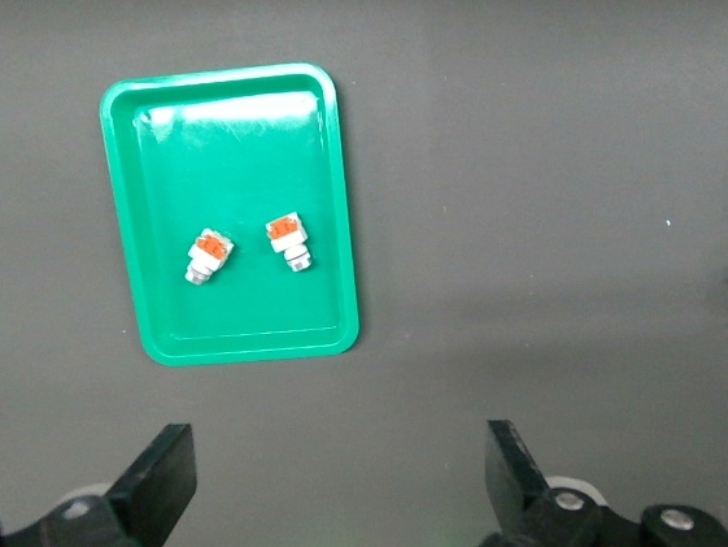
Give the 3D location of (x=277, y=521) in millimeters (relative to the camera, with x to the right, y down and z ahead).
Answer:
(-118, 337, 687)

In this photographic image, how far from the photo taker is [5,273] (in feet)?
2.076

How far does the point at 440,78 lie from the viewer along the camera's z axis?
55.8 centimetres

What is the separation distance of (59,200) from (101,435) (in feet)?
1.019

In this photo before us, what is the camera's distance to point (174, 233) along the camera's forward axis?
610mm

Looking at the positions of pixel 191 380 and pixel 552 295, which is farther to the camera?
pixel 191 380

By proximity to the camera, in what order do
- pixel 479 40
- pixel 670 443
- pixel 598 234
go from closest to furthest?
pixel 479 40, pixel 598 234, pixel 670 443

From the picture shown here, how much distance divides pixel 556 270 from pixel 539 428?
205mm

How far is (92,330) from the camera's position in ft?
2.108

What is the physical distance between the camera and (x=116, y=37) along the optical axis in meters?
0.567

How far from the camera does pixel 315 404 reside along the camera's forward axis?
64.8 centimetres

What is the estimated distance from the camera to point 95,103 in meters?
0.583

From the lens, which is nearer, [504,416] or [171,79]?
[171,79]

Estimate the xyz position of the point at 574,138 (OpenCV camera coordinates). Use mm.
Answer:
(240, -154, 564)

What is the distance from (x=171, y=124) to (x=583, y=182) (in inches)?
18.97

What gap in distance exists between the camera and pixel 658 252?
58.5 centimetres

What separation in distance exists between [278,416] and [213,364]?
0.107 m

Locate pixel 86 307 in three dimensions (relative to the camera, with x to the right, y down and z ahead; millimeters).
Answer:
(-349, 42, 636)

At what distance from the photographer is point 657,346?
0.609m

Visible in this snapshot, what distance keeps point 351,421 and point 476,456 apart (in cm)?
17.0

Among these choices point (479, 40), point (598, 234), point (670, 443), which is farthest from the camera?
point (670, 443)

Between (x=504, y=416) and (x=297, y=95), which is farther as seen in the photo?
(x=504, y=416)

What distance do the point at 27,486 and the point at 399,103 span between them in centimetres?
70.6
